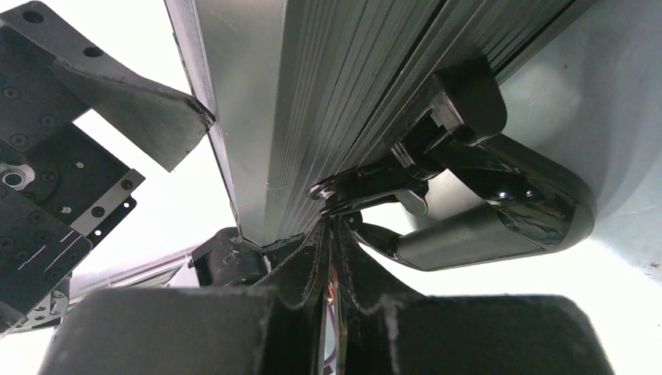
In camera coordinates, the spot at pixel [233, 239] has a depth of 38.9 centimetres.
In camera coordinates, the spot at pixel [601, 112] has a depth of 9.5 centimetres.
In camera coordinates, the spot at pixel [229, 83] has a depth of 6.8 centimetres.
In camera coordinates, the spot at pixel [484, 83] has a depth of 8.1 centimetres.
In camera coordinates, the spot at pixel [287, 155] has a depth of 9.4 centimetres.
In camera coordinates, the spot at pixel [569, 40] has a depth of 9.6 centimetres.
